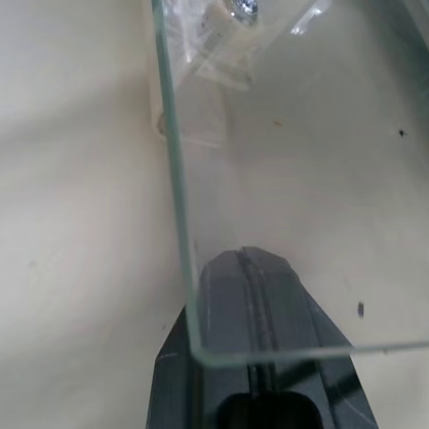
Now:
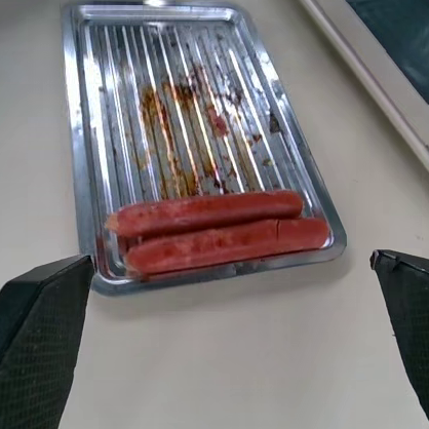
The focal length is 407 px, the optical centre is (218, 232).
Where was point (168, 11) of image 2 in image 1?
out of view
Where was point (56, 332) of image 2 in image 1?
on the gripper
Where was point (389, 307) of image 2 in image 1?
on the gripper
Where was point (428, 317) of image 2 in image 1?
on the gripper
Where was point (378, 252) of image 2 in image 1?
on the gripper
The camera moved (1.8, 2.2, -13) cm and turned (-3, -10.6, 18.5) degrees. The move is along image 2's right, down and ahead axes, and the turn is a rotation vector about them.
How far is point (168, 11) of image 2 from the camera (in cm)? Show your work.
Same point in image 1: out of view, so can't triangulate
Depth ≈ 31.9 cm
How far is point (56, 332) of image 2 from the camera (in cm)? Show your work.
Same point in image 1: it moves with the camera, so can't triangulate
Depth ≈ 7.7 cm
